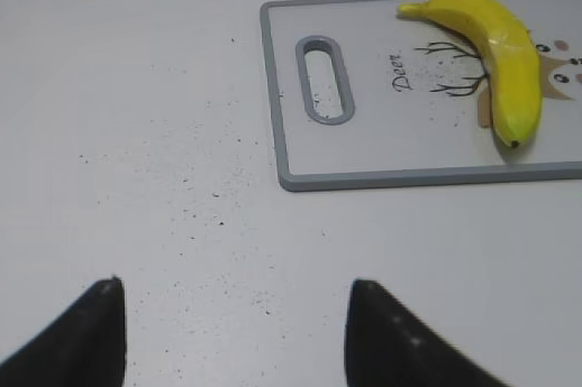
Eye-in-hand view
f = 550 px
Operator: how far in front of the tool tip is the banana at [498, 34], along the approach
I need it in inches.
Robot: 14.1
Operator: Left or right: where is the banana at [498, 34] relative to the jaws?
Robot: right
